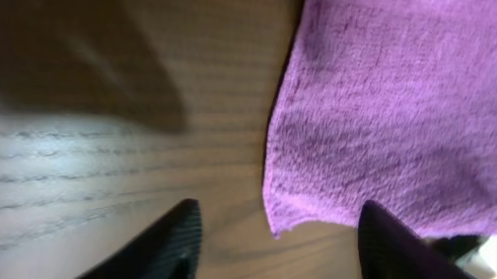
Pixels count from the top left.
how much do we shift the wrist sideways to center the fingers on the purple cloth at x=430, y=121
In cm, please.
Answer:
right by 8.9 centimeters
How much distance separates the camera from the purple cloth at x=430, y=121 (cm)?
Answer:
18.3 centimeters
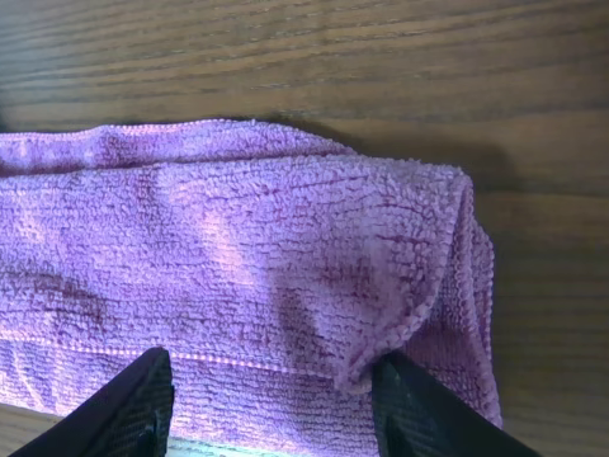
how much do we shift the wrist sideways to center the fingers on the purple cloth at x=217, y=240
In cm, please.
Answer:
left by 1.6 centimeters
How much distance separates the camera from the purple cloth (cm)?
Answer:
13.5 centimeters
